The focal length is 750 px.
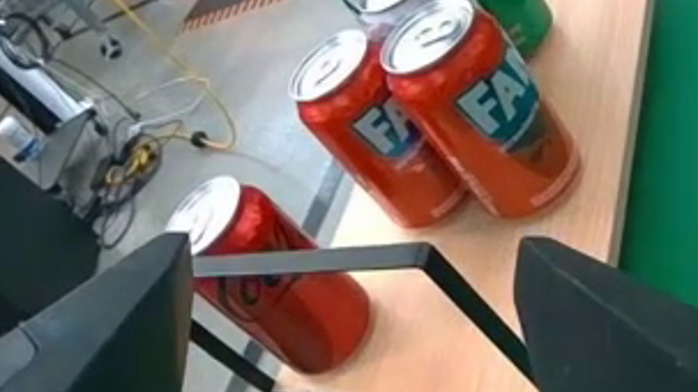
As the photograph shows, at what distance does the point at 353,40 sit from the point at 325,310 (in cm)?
15.3

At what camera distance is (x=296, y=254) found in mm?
307

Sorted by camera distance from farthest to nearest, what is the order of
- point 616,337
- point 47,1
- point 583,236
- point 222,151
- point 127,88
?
point 47,1 → point 127,88 → point 222,151 → point 583,236 → point 616,337

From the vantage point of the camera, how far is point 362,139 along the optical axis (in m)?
0.42

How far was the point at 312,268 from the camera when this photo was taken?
11.76 inches

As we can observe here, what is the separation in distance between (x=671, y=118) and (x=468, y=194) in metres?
0.14

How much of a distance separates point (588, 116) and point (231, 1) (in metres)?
3.33

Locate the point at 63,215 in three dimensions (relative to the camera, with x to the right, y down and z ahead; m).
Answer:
(-1.081, 0.074, 2.753)

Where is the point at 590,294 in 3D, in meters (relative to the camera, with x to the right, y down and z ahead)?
(0.027, 0.011, 0.088)

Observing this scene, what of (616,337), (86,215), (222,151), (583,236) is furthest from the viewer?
(86,215)

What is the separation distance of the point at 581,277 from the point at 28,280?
2.54 m

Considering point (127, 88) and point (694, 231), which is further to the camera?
point (127, 88)

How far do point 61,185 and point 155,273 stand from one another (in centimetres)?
342.8

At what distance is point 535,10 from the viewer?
511mm

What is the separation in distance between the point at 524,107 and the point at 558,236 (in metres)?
0.08

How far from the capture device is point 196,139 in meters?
2.85

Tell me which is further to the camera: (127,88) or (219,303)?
(127,88)

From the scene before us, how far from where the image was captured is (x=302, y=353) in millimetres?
435

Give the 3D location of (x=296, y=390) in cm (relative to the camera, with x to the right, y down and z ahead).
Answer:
(-3.3, 11.5, 45.4)

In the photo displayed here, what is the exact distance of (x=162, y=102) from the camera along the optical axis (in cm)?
330.4

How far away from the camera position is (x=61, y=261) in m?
2.58

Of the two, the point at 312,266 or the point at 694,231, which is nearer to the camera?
the point at 312,266

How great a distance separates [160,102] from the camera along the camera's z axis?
3.32 meters
